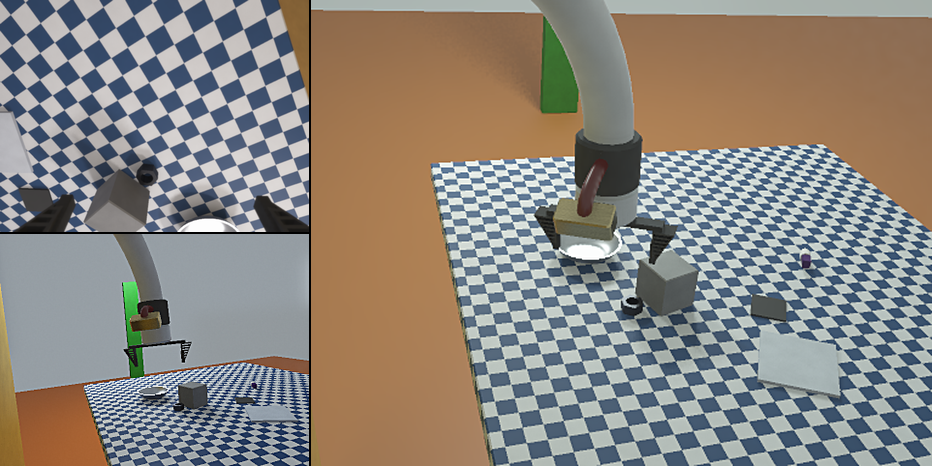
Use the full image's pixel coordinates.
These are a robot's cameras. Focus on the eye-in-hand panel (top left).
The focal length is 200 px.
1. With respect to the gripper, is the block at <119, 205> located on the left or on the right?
Left, judging by the image.
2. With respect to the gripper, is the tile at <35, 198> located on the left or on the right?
Left, judging by the image.
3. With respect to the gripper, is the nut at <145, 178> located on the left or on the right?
Left, judging by the image.
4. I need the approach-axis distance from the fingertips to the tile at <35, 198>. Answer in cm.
About 14.4 cm, forward only.
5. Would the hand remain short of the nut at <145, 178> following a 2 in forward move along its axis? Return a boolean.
true
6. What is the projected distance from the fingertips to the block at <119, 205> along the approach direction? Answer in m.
0.086 m along the approach axis.
